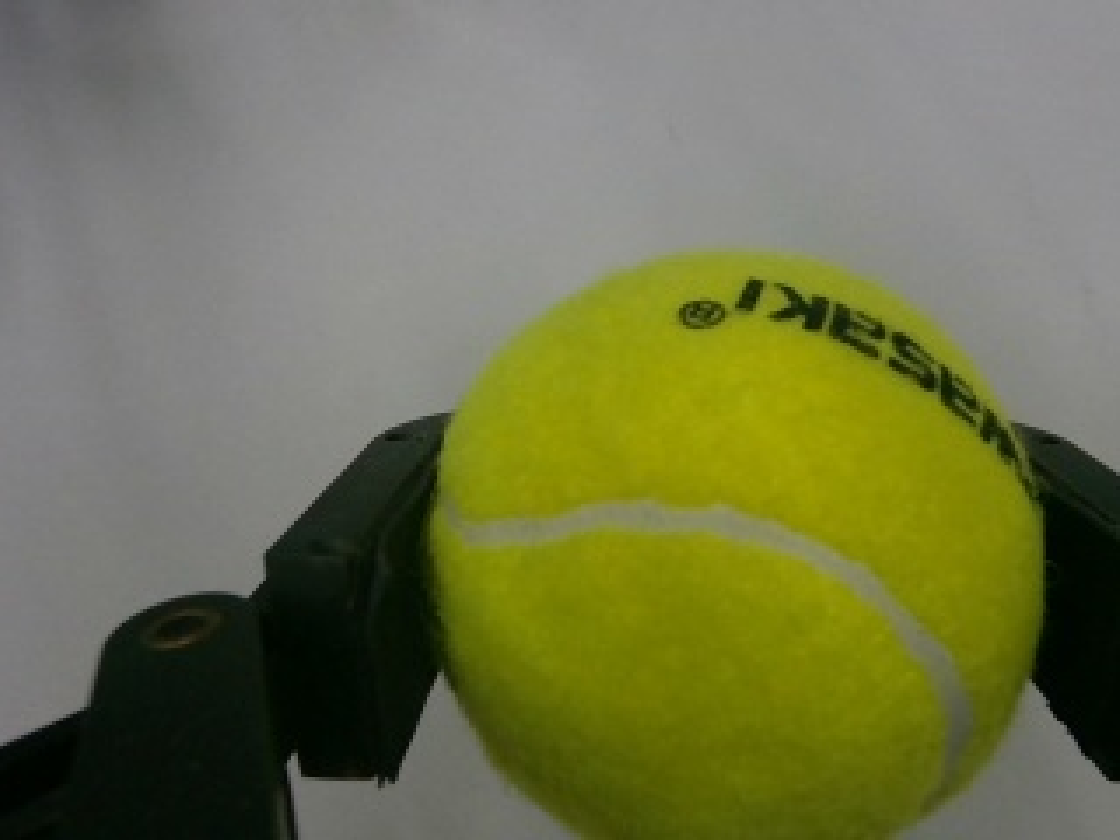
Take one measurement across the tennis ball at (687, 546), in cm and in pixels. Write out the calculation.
Real span ≈ 5.8 cm
Edges: (432, 546), (1041, 546)
Span in the image = 1041 − 432 = 609 px
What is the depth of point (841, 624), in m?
0.06
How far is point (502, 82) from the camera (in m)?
0.17
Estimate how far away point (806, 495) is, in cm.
6.0
